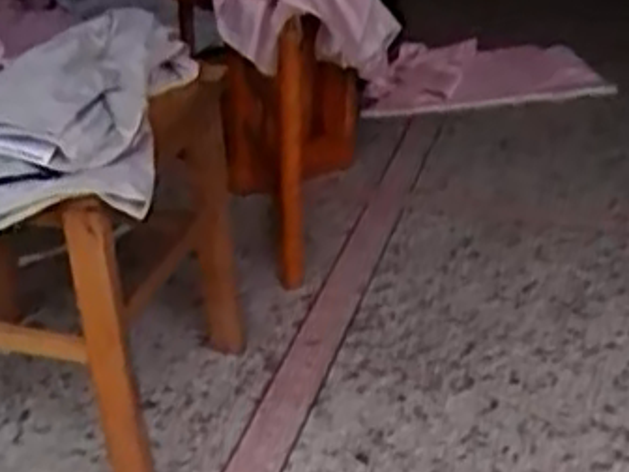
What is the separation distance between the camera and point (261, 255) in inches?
68.39

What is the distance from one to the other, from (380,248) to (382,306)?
175 millimetres

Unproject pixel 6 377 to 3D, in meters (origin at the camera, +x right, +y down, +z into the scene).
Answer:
(-0.412, 0.189, 1.409)

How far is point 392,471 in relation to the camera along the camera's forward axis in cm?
125.7

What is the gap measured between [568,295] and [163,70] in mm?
705

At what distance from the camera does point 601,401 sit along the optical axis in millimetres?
1357

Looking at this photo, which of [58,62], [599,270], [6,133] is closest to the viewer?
[6,133]

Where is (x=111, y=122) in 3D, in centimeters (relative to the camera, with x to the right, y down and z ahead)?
(-21.1, -11.8, 109.8)

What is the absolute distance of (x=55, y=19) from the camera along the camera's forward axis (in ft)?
8.515

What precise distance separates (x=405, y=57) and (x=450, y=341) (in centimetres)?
88.6

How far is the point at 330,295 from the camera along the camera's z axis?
1590 millimetres

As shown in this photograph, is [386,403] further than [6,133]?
Yes

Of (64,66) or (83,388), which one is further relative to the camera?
(83,388)

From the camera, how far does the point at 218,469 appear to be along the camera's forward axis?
1.259 meters

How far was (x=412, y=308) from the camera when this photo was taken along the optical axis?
5.074 feet

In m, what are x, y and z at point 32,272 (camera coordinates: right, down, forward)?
(-0.419, 0.054, 1.567)

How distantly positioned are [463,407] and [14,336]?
0.567 m

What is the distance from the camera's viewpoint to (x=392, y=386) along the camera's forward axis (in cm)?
140.3

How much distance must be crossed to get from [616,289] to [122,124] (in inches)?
34.15

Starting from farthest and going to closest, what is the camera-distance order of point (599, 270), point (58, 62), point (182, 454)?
point (599, 270), point (182, 454), point (58, 62)

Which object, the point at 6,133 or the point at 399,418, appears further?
the point at 399,418

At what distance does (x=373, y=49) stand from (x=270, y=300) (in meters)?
0.535

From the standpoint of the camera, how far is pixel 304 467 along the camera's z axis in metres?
1.271
